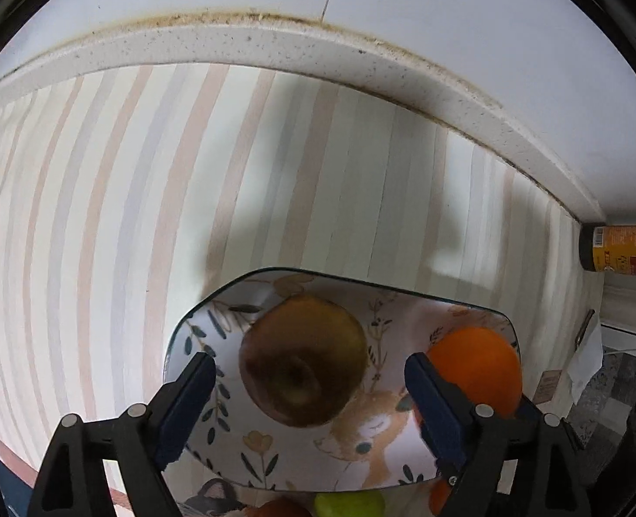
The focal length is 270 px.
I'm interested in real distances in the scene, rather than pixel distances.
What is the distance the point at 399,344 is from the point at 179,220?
165mm

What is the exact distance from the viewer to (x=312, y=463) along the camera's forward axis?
0.503ft

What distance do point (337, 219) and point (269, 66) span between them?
0.12 meters

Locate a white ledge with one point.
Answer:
[263,32]

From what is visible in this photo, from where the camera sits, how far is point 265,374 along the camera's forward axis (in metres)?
0.10

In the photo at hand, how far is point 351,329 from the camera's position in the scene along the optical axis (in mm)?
112

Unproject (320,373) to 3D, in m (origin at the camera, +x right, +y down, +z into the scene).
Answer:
(0.001, 0.047, 0.101)

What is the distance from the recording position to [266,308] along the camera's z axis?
0.484 feet

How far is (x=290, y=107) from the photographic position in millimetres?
160

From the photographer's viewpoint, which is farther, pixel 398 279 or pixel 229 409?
pixel 398 279

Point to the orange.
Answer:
(476, 368)

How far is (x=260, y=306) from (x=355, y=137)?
12.7 cm

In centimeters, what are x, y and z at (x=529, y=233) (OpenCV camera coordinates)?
(21.1, -3.0, 20.4)

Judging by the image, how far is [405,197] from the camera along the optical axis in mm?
176

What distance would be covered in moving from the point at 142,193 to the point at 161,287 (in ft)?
0.21

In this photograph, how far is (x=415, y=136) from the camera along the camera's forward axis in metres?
0.18

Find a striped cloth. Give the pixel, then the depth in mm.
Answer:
[133, 203], 142 mm

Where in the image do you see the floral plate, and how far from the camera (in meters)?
(395, 465), 0.163 meters

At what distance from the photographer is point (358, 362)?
4.18 inches

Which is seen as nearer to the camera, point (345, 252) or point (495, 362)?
point (495, 362)

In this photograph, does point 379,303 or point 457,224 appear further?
point 457,224
